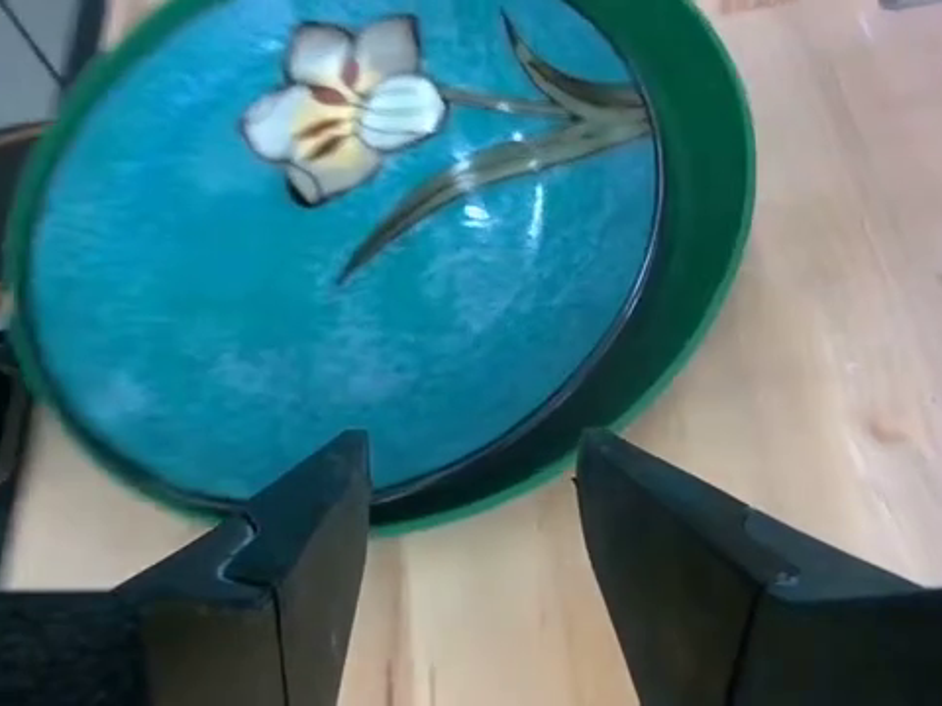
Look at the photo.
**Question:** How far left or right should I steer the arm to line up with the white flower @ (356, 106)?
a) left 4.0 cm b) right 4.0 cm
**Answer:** a

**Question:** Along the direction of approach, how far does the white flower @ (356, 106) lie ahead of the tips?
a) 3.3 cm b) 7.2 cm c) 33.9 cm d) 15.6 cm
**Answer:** d

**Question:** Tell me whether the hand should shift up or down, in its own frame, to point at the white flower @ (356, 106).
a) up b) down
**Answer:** a

